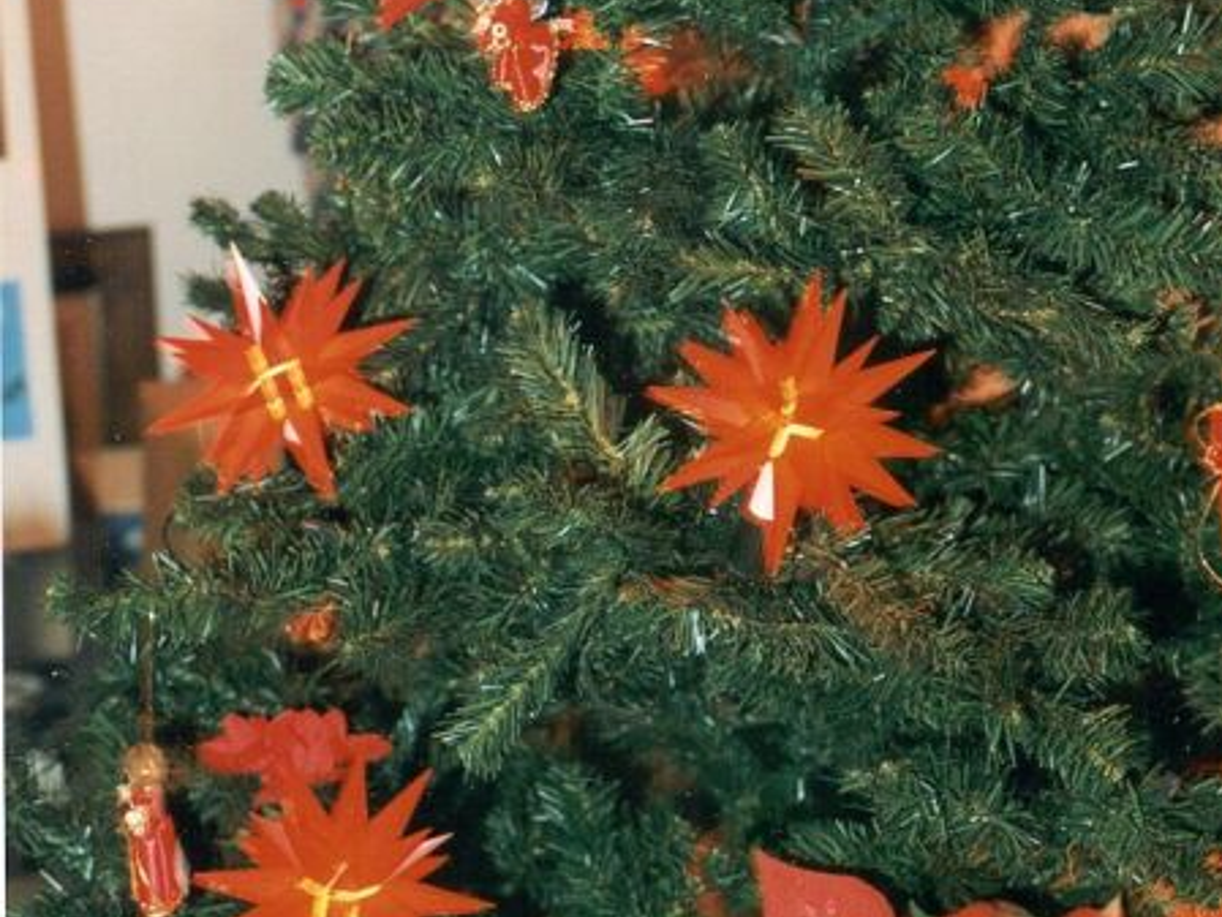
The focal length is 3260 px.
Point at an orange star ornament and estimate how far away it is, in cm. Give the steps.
Location: (793, 420)
Endpoints: (681, 346), (913, 496)
Size in the image = sqrt((913 - 681)^2 + (496 - 346)^2) = 276 px
True size ≈ 11.5 cm
Depth = focal length * true size / size in the image = 3260 * 11.5 / 276 = 135.8 cm
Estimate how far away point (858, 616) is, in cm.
135.4
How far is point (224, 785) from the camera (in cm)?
152.3
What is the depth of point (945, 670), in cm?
136.7
